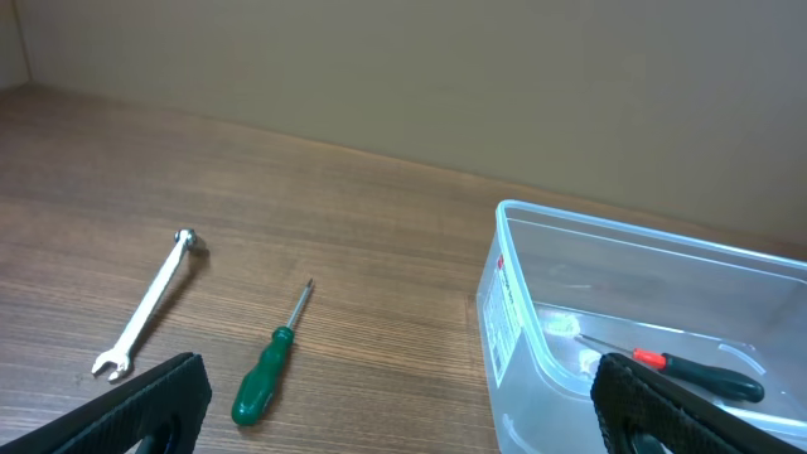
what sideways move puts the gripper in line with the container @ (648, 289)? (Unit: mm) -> Right by 227mm
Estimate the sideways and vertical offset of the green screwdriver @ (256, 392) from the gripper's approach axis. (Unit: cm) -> Left by 8.8cm / down by 12.4cm
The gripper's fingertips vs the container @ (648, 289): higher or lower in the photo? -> Lower
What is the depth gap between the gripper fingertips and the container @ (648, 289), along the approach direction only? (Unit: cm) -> 24.4cm
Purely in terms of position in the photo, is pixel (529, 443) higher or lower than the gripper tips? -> Lower
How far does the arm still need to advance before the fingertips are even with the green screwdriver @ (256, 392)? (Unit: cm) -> 10.5cm
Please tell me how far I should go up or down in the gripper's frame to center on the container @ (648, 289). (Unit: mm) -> Down by 145mm
